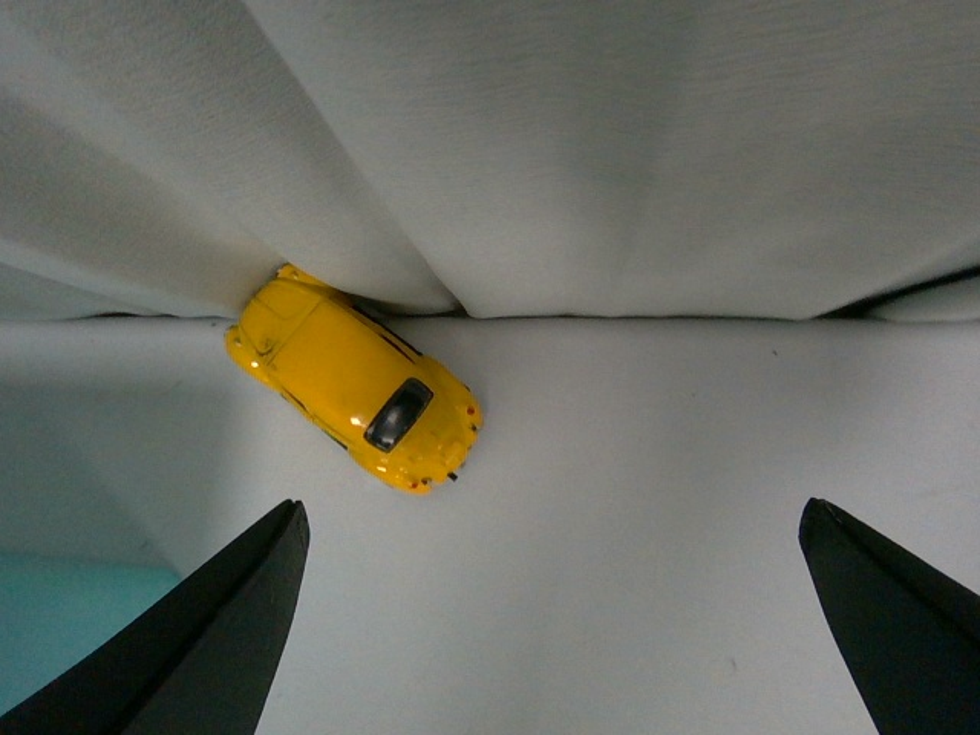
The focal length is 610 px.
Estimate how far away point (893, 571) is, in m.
0.082
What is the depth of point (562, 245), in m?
0.145
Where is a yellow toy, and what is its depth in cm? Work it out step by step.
Position in the image: (386, 401)
Edge pixels: (254, 297), (461, 463)
Size in the image = √((461 - 254)² + (463 - 297)²) = 265 px
True size ≈ 9.7 cm
Depth = focal length × true size / size in the image = 610 × 9.7 / 265 = 22.3 cm
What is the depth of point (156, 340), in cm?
26.9
